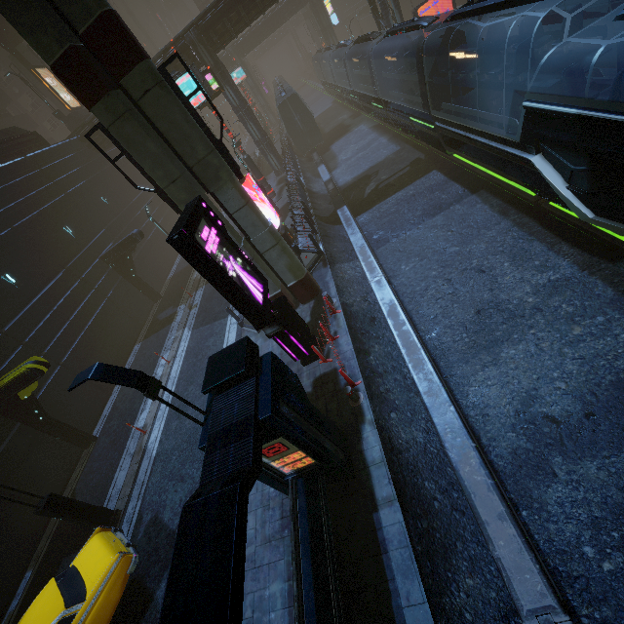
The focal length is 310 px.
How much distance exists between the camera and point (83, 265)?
20562mm

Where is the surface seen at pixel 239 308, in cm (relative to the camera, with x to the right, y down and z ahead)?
(-196, -9, 843)

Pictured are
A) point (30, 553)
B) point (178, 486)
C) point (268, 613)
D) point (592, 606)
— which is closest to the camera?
point (592, 606)

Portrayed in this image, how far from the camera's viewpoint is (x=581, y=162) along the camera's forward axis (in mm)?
7391

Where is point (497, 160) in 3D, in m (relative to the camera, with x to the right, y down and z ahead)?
(6.41, -5.24, 10.77)

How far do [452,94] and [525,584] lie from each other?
16634mm

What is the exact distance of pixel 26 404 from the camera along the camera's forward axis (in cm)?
1327

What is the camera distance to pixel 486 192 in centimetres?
1365

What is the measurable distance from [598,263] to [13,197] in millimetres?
28151

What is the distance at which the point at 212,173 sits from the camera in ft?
32.3

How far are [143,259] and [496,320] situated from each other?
2629 centimetres

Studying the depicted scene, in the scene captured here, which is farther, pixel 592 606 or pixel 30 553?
pixel 30 553

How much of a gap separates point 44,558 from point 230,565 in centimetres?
1353

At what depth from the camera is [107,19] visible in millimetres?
7496

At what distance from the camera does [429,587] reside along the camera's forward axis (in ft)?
18.7

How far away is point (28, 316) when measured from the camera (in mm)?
16109

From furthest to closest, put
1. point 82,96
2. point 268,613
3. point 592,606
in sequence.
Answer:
point 82,96
point 268,613
point 592,606

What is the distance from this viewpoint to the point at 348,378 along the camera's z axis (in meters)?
8.98

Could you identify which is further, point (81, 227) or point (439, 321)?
point (81, 227)

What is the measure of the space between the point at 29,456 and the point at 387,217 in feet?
66.0

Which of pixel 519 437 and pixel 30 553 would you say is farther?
pixel 30 553

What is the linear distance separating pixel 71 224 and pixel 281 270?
18.6 meters

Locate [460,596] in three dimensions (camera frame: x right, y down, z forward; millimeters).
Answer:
(2737, 5231, 5742)
